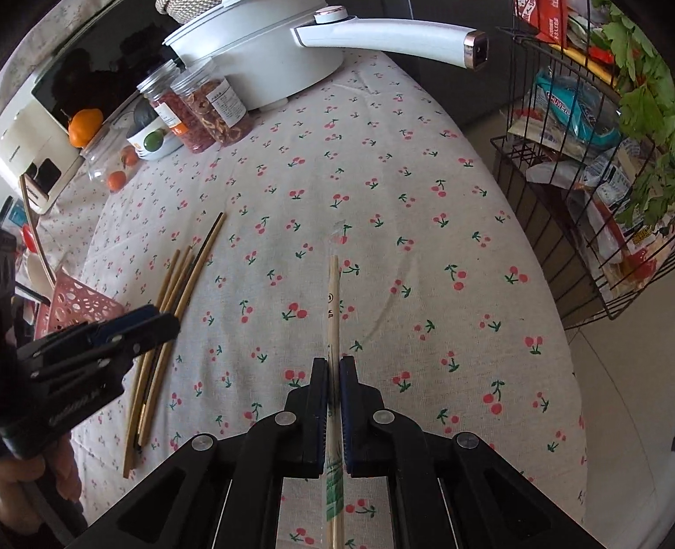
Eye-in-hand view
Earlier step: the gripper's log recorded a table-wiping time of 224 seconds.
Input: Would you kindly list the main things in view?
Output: In view are a white pot, jars, thin sticks, an orange fruit, a pink basket, a black wire rack with packets, green leaves, a patterned tablecloth and black grippers.
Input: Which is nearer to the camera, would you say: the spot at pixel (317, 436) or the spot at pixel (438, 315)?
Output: the spot at pixel (317, 436)
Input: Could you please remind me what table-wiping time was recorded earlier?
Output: 224 seconds
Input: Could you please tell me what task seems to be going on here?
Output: A gripper seems to be picking up or sorting thin sticks that look like chopsticks on a table.
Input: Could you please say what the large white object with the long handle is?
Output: A cooking pot
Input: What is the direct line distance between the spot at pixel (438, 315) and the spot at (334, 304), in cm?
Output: 6.3 centimeters
